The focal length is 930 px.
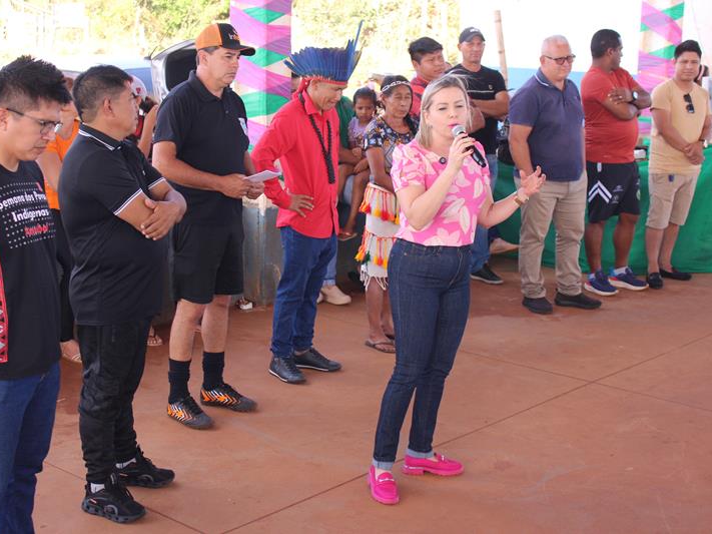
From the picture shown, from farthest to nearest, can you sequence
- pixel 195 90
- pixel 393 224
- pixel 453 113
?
1. pixel 393 224
2. pixel 195 90
3. pixel 453 113

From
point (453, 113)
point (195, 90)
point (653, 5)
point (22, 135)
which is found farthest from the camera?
point (653, 5)

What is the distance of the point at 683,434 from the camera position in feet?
16.3

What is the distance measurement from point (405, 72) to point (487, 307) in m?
16.9

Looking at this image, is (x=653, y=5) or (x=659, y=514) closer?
(x=659, y=514)

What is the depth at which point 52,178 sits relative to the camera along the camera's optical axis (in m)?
5.43

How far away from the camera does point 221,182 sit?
4.80m

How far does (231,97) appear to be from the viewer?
503 centimetres

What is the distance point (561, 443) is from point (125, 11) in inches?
933

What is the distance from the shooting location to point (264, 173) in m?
4.98

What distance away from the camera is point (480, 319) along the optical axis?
23.9 feet

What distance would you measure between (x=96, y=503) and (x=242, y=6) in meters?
4.86

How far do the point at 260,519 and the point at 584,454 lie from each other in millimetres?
1727

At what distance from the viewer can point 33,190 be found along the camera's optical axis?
302 cm

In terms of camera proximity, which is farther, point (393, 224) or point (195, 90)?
point (393, 224)

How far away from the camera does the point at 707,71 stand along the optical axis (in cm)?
1126

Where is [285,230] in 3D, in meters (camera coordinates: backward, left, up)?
(-5.62, 0.43, 0.22)

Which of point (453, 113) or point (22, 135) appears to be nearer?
point (22, 135)

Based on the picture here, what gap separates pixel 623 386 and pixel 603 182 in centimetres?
271

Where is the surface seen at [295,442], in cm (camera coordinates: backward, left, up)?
(-478, 31, -90)

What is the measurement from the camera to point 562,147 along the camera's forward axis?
23.6ft

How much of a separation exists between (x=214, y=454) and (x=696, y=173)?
223 inches

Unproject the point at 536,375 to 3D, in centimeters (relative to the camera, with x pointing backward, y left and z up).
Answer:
(-592, -115, -69)
